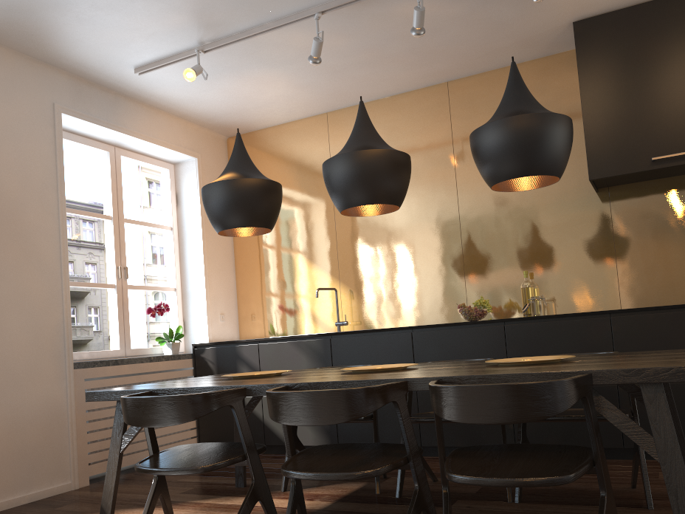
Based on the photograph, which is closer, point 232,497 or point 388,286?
point 232,497

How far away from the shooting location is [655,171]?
428 centimetres

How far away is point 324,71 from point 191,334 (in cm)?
245

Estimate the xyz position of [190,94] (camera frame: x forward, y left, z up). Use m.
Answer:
(5.06, 1.17, 1.24)

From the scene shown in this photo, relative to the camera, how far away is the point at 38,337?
4011mm

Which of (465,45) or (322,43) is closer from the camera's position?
(322,43)

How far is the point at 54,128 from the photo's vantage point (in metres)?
4.36

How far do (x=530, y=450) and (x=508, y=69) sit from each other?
357 cm

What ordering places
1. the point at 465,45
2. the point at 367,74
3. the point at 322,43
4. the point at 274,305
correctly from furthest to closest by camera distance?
the point at 274,305 > the point at 367,74 > the point at 465,45 > the point at 322,43

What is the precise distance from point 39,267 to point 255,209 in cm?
178

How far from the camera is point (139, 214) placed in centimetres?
2223

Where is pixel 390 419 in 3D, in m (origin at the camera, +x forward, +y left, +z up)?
(4.47, -0.33, -1.13)

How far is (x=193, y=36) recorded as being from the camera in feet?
13.6

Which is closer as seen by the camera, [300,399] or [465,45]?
[300,399]

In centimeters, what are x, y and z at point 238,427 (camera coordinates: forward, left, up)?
(253, 41, -67)

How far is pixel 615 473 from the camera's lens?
3.52 m

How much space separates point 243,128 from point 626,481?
4.21 m

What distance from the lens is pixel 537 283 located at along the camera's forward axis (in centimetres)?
480

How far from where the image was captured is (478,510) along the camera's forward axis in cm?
296

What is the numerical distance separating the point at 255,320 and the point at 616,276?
3.01 meters

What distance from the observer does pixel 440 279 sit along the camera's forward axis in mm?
5131

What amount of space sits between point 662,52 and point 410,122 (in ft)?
6.15

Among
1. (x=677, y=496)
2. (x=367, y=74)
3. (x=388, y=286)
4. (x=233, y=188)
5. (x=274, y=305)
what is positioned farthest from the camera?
(x=274, y=305)
